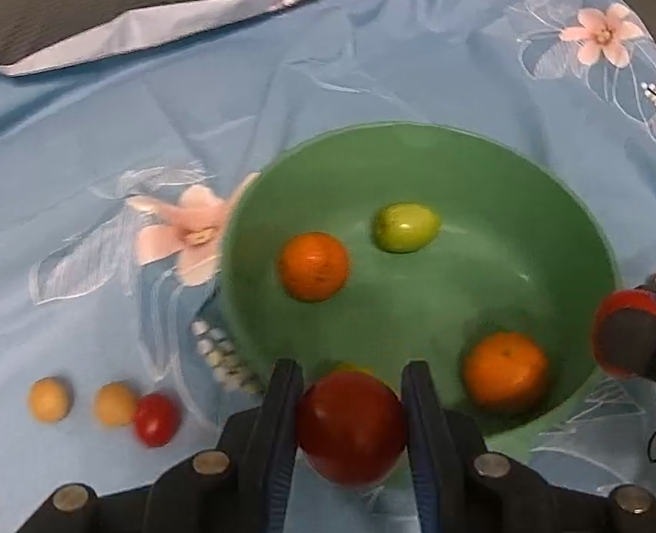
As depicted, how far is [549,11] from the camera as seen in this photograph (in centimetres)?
52.4

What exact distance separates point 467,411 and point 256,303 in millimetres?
130

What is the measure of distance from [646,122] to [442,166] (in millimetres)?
339

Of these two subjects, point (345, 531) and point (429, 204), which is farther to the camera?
point (429, 204)

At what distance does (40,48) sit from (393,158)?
0.418 m

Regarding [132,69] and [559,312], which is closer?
[559,312]

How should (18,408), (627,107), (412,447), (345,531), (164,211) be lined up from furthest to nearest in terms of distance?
(627,107), (164,211), (18,408), (345,531), (412,447)

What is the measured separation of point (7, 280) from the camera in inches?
10.50

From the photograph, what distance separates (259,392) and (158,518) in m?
0.161

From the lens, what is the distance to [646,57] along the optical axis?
0.438 metres

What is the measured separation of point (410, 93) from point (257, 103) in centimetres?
15.6

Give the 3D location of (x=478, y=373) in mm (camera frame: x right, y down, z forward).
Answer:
(77, 56, 229)

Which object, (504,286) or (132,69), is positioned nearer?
(504,286)

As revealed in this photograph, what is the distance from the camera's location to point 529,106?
0.458 meters

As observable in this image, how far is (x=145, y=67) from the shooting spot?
0.475 meters

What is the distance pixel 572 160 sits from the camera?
401mm

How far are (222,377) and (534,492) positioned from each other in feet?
0.606

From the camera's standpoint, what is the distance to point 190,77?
452 mm

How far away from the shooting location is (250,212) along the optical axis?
24.5 centimetres

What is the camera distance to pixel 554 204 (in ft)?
0.851

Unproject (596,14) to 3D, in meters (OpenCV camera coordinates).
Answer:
(0.354, -0.338, 0.485)

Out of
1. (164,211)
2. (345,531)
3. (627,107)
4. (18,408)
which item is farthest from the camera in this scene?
(627,107)

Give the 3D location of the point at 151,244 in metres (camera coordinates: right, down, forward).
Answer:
(-0.111, -0.013, 0.281)
